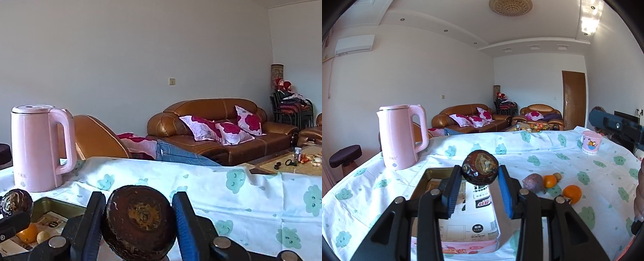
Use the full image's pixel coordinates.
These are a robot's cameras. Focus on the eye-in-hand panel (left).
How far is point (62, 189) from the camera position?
537 mm

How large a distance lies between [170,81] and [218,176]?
8.416ft

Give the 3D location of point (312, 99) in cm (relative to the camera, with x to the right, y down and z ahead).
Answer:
(277.2, -56.7, 352.8)

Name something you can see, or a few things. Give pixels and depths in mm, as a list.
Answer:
- table (266, 210): 398 mm

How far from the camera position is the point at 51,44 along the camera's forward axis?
83.72 inches

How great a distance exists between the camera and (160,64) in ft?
9.327

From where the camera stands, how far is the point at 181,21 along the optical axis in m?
2.959

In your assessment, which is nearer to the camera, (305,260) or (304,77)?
(305,260)

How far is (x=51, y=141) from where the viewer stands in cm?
53.6

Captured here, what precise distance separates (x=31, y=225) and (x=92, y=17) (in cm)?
253.1

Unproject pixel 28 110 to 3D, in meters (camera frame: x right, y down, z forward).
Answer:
(-0.319, -0.051, 0.493)

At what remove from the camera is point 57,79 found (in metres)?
2.206

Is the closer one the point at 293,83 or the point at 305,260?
the point at 305,260

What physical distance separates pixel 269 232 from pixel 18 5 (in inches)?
108.40

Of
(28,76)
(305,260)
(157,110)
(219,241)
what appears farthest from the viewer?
(157,110)

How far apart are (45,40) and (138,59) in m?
1.103

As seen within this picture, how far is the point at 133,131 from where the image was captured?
2.734 meters

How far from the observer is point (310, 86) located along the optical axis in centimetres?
352.8
